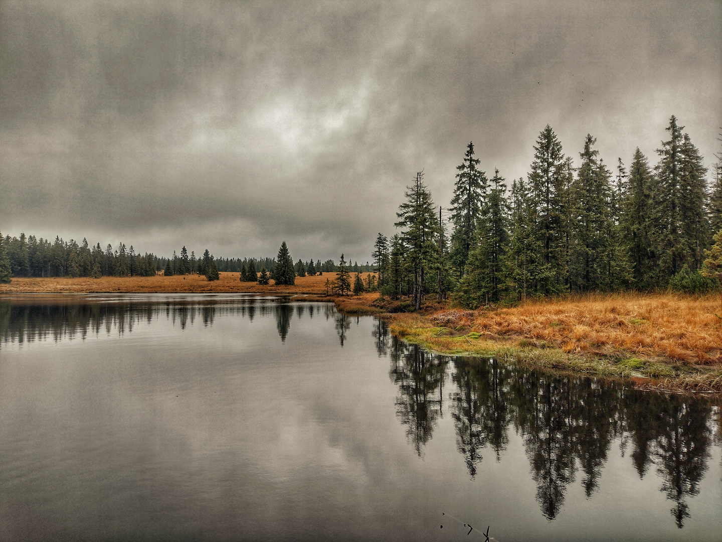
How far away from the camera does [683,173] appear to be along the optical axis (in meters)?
33.5

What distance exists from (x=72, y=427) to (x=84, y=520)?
5.32m

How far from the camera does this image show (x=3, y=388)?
1298cm

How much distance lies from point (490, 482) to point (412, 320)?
985 inches

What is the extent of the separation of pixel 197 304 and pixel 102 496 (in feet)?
205

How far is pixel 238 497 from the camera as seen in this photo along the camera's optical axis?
6.33 m

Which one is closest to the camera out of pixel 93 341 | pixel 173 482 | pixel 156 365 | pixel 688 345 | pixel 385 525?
pixel 385 525

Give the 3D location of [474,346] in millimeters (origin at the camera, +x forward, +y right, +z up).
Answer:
(19641, 7095, -4704)

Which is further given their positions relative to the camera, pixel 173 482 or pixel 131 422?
pixel 131 422

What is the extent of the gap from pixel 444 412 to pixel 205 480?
719 cm

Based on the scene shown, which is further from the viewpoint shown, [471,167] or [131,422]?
[471,167]

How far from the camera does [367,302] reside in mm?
59781

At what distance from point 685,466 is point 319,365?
14346mm

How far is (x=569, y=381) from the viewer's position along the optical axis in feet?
41.8

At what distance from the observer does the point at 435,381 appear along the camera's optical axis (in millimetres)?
13984

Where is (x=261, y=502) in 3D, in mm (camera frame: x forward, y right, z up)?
(6203, -1962, -4576)

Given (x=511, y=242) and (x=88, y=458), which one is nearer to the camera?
(x=88, y=458)

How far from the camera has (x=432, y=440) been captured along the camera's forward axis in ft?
28.5

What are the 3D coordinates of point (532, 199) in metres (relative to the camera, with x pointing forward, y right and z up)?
(31.64, 17.31, 7.17)

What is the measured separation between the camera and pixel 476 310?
1201 inches

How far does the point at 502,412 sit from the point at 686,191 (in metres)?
40.5

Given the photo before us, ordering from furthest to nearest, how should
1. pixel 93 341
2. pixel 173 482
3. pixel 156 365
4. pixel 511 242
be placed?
pixel 511 242 → pixel 93 341 → pixel 156 365 → pixel 173 482

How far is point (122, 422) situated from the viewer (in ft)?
32.9
